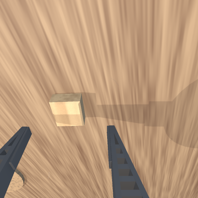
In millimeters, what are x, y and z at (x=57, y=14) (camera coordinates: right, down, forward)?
(-22, -45, 80)

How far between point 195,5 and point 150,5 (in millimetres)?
23

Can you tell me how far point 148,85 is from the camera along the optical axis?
106 mm

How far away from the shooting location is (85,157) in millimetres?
168

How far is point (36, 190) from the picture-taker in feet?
0.745

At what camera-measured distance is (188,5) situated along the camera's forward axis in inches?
3.00

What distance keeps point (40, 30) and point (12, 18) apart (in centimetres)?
1.5

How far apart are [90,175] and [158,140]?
10.3cm

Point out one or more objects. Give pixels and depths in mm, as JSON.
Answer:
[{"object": "block", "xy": [68, 109], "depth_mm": 106}]

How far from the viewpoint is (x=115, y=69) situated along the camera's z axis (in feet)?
0.325

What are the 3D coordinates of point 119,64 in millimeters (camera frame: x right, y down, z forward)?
(13, -22, 97)

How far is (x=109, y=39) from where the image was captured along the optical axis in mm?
87

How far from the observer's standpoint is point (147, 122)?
130 millimetres

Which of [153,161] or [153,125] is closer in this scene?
[153,125]

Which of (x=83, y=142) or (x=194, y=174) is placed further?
(x=194, y=174)

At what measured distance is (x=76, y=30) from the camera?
85mm

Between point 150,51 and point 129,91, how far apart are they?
3.1 cm

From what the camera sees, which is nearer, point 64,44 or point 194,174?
point 64,44
